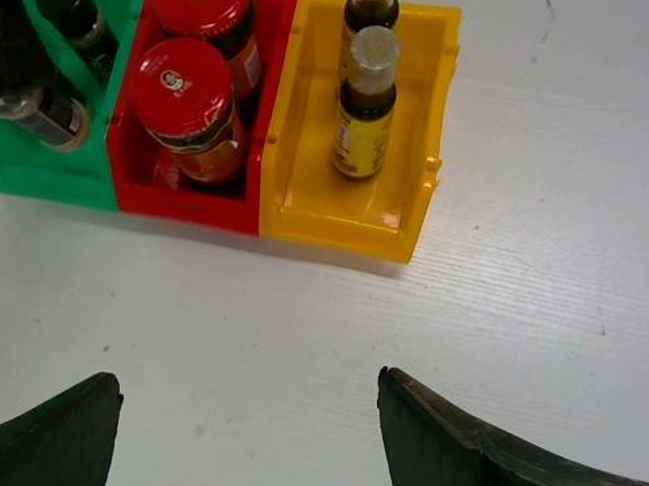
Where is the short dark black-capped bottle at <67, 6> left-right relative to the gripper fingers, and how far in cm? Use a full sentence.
The TCP must translate sideways to align with the short dark black-capped bottle at <67, 6>, by 13.8 centimetres to the left.

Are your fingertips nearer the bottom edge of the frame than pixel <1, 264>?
Yes.

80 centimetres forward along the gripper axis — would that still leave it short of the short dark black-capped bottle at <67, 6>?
no

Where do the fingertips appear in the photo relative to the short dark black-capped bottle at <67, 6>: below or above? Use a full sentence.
In the photo, the fingertips are below the short dark black-capped bottle at <67, 6>.

